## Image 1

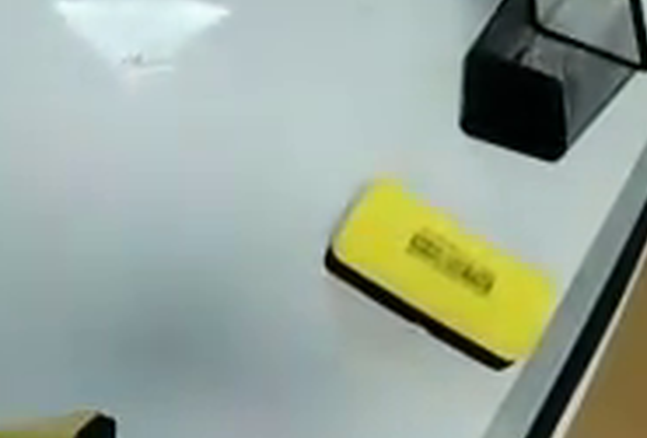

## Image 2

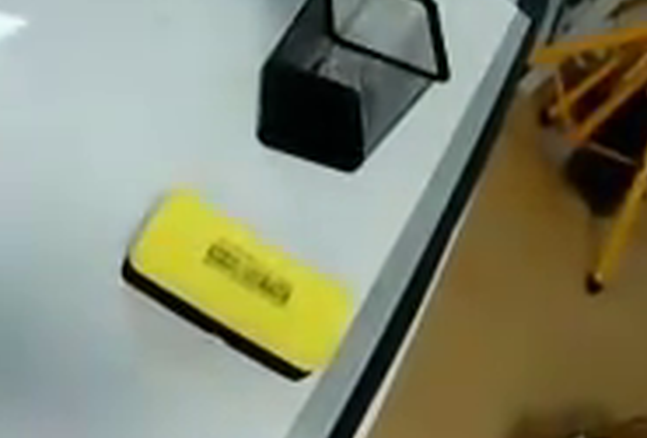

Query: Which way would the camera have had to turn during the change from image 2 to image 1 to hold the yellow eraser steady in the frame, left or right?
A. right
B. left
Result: A
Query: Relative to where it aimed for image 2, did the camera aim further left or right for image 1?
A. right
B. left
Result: B
